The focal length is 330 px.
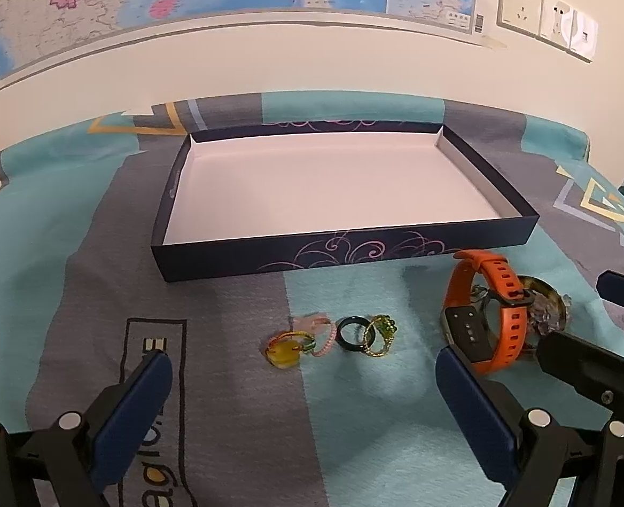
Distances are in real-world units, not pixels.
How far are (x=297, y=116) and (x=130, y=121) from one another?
218 mm

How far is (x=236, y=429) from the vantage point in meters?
0.14

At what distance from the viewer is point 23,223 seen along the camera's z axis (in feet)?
0.81

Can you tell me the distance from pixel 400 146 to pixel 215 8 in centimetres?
28.1

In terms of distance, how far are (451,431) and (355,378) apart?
60 mm

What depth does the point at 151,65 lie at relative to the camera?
0.33m

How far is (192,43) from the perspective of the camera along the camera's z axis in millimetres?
324

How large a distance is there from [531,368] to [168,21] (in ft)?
1.60

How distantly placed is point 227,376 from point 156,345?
4.8cm

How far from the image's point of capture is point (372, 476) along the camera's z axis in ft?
0.41

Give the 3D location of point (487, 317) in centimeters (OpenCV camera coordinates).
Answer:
(11.5, 4.1, 19.0)

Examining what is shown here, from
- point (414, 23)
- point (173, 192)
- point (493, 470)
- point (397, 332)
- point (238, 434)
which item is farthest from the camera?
point (414, 23)

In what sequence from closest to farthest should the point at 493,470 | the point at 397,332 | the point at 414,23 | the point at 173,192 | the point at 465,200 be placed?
the point at 493,470
the point at 397,332
the point at 173,192
the point at 465,200
the point at 414,23

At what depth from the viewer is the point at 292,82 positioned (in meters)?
0.38

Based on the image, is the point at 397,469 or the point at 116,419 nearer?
the point at 116,419

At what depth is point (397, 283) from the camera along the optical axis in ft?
0.70

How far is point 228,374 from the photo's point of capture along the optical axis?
0.528 feet

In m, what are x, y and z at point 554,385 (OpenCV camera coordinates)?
(0.152, 0.081, 0.150)

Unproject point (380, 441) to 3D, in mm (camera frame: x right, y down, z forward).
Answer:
(33, 90, 137)

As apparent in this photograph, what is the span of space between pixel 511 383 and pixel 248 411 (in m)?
0.15

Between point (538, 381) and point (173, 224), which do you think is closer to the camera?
point (538, 381)

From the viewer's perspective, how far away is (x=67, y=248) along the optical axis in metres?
0.22

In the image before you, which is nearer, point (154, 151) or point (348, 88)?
point (154, 151)
